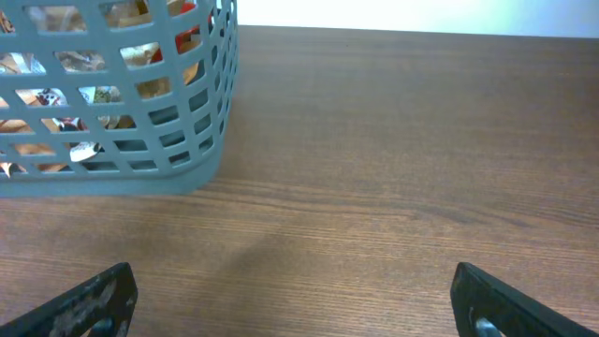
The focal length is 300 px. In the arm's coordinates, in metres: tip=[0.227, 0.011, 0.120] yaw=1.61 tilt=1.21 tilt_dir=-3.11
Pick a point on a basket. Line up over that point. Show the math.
Basket: pixel (201, 140)
Going straight down, the gripper lands: below the image
Offset right in the image ≈ -0.080 m
Offset up in the image ≈ 0.152 m
Image right, in the arm's axes = (cos(yaw), sin(yaw)) = (cos(1.61), sin(1.61)) = (-0.039, 0.999)
Image up, in the arm's axes = (-sin(yaw), cos(yaw)) = (-0.999, -0.039)
Move = offset right × image right + offset up × image up = -0.080 × (-0.039, 0.999) + 0.152 × (-0.999, -0.039) = (-0.149, -0.086) m
Goal = tip + move = (0.227, 0.011) + (-0.149, -0.086) = (0.078, -0.075) m
Length of the move = √((-0.149)² + (-0.086)²) = 0.172 m
Lined up to begin with (within 0.02 m)? 0.172 ≥ 0.02, so no
